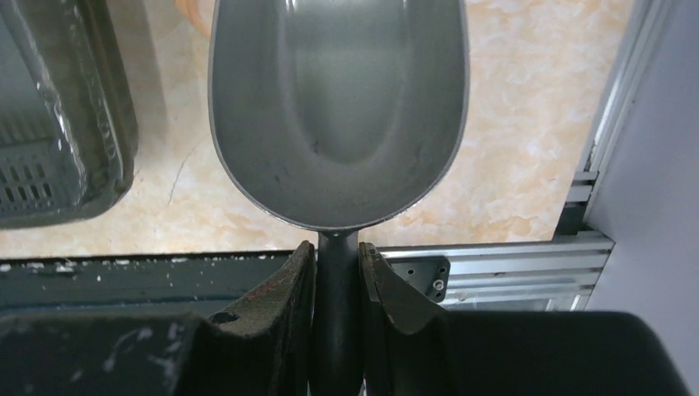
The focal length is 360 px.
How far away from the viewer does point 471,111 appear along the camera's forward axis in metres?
0.358

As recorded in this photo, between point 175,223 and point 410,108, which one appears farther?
point 175,223

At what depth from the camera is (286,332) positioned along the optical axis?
3.07 inches

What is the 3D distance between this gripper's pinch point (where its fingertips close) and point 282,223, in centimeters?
26.2

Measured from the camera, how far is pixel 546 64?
0.342m

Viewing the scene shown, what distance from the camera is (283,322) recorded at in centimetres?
7.5

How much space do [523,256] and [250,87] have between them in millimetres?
420

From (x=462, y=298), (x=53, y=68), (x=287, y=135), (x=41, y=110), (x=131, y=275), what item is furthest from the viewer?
(x=462, y=298)

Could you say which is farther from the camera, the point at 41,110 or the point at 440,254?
the point at 440,254

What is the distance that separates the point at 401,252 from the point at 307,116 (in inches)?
11.72

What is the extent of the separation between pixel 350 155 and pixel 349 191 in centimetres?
1.9

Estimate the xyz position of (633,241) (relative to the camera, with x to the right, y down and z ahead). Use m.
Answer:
(0.347, 0.050, 0.431)

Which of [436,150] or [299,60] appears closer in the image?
[436,150]

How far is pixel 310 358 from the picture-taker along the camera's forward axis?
4.47 inches

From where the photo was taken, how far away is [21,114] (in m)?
0.316

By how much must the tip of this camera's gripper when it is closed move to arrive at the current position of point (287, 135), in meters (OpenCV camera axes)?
(-0.024, -0.049, 0.010)

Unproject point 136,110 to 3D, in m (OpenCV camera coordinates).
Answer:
(-0.198, -0.084, 0.328)

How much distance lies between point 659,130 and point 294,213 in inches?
17.85

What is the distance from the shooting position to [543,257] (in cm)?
45.8

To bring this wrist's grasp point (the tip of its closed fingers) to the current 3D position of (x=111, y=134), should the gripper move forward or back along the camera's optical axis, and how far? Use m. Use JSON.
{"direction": "forward", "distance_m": 0.116}

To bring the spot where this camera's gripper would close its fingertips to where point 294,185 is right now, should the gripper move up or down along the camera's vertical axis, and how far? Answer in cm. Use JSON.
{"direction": "up", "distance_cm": 2.7}

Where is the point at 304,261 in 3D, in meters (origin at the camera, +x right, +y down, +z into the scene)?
(-0.015, 0.020, 0.117)

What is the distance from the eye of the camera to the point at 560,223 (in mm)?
450

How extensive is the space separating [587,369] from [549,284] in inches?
20.56

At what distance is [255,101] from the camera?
15.3 centimetres

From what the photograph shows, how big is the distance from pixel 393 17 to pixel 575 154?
0.336 m

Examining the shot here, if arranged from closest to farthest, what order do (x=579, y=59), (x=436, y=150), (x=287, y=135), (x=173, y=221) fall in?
(x=436, y=150) < (x=287, y=135) < (x=579, y=59) < (x=173, y=221)
